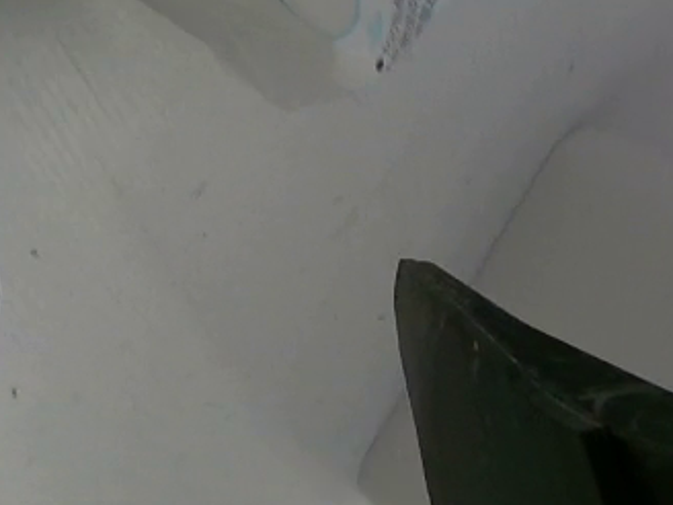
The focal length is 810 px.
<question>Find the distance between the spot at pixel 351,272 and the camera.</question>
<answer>11.9 inches</answer>
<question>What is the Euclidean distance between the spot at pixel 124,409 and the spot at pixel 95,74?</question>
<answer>4.6 inches</answer>
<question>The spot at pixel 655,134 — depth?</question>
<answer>15.1 inches</answer>
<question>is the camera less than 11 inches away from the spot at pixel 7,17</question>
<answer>Yes</answer>
